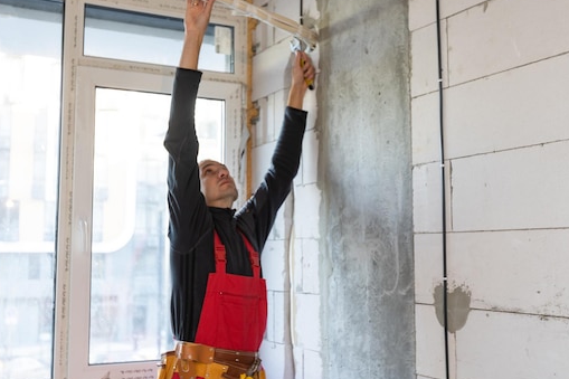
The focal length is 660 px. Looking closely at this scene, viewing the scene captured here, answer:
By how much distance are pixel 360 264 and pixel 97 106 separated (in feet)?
4.82

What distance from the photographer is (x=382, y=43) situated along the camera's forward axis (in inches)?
98.5

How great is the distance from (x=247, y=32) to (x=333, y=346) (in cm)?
171

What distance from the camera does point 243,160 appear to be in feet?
11.1

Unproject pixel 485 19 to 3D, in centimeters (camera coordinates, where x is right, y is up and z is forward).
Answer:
(62, 52, 203)

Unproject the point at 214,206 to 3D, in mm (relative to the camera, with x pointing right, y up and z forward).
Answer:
(-285, -68, 2647)

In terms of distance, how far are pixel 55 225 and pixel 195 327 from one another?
98 cm

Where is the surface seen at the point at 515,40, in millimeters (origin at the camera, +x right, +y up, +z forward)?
(672, 432, 1926)

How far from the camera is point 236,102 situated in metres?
3.42

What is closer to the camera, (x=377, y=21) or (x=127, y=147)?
(x=377, y=21)

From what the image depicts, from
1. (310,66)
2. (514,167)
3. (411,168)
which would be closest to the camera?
(514,167)

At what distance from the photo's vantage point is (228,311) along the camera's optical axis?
238cm

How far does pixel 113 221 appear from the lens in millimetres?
3089

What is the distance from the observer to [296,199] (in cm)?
303

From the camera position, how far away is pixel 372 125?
99.8 inches

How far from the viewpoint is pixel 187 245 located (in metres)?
2.37

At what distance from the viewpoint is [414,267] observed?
7.46 feet

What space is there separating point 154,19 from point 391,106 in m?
1.46

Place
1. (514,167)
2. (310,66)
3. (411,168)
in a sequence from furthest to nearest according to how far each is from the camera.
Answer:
(310,66)
(411,168)
(514,167)

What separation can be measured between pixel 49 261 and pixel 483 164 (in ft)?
6.40

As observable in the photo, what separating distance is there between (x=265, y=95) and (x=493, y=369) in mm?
1842

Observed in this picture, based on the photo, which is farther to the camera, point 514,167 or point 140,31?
point 140,31
